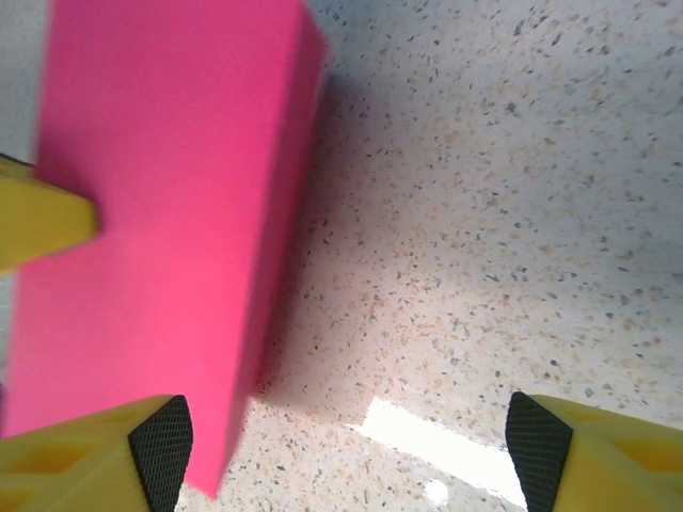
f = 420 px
The TCP, moving up or down in the tool frame to center on the pink paper at pixel column 178, row 101, needs to go 6 cm up.
In the gripper's forward direction, the gap from the tips to the pink paper at pixel column 178, row 101 measures 9 cm.
Relative to the end effector, the pink paper at pixel column 178, row 101 falls on the left.
